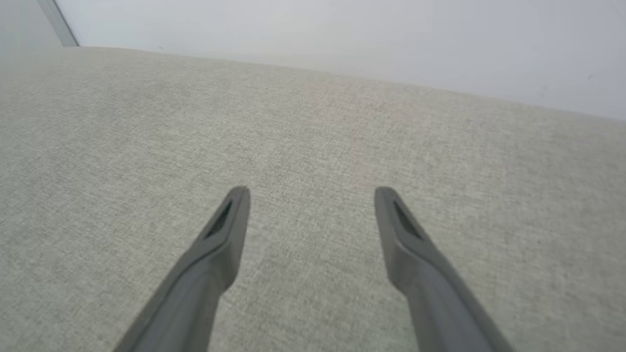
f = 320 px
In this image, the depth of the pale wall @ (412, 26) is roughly 15.4 inches.
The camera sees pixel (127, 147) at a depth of 8.3 inches.
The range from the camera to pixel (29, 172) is 7.8 inches.
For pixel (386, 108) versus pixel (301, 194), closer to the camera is pixel (301, 194).
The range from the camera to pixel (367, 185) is 6.8 inches.
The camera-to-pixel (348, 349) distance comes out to 4.4 inches.
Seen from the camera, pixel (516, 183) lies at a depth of 6.7 inches.
